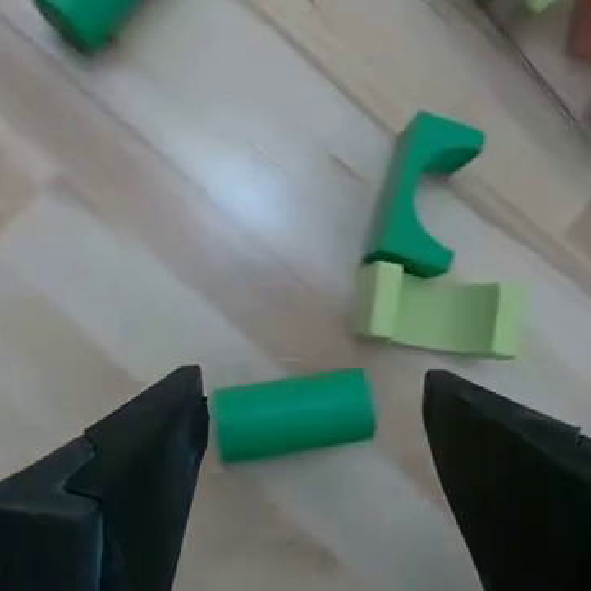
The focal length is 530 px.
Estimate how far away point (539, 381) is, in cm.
23.7
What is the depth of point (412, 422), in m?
0.231
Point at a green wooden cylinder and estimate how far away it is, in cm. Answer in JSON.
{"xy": [293, 416], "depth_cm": 20.1}
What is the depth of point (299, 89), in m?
0.242
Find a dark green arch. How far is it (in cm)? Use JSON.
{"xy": [403, 201], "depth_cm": 21.1}
